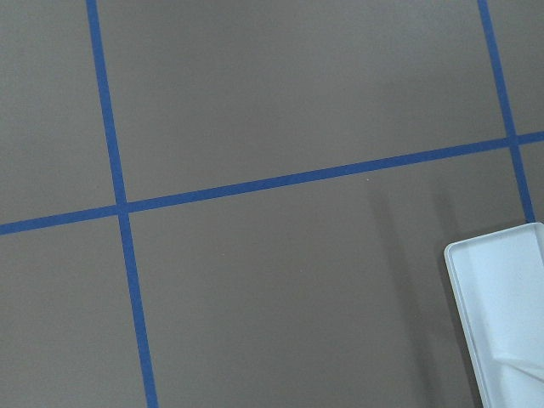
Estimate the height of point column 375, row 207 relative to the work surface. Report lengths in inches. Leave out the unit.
0.0
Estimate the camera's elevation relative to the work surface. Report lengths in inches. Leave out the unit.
15.3
